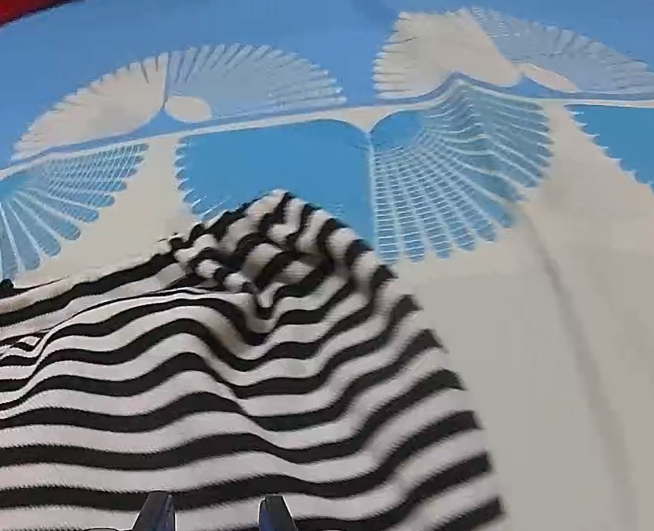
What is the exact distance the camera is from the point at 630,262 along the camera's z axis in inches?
11.76

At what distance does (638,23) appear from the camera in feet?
1.719

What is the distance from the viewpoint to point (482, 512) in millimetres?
169

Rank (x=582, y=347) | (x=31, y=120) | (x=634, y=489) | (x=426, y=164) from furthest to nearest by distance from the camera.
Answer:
(x=31, y=120), (x=426, y=164), (x=582, y=347), (x=634, y=489)

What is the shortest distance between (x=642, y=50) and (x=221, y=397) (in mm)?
513

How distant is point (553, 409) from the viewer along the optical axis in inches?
9.49

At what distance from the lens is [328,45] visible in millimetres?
502

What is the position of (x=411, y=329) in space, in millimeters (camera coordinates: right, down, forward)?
(31, 22, 212)

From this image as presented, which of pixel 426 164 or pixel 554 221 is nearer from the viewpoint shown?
pixel 554 221

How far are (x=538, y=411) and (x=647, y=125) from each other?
0.902ft

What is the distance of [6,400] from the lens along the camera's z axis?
203 millimetres

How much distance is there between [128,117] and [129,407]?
32.7 cm

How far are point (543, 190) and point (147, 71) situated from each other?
367mm

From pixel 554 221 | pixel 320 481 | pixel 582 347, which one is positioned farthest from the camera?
pixel 554 221

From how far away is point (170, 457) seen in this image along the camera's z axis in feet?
0.606

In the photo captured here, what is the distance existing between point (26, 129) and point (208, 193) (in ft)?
0.765

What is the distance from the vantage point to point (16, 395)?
8.06 inches

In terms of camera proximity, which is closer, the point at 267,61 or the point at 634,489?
the point at 634,489

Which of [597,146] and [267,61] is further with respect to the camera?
[267,61]

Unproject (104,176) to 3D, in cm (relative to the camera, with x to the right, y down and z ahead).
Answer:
(-15.7, -6.8, 40.1)

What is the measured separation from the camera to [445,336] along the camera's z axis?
0.274m

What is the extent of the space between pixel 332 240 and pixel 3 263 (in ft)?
0.783

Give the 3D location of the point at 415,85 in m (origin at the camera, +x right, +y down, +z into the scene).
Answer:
(0.071, -0.139, 0.437)
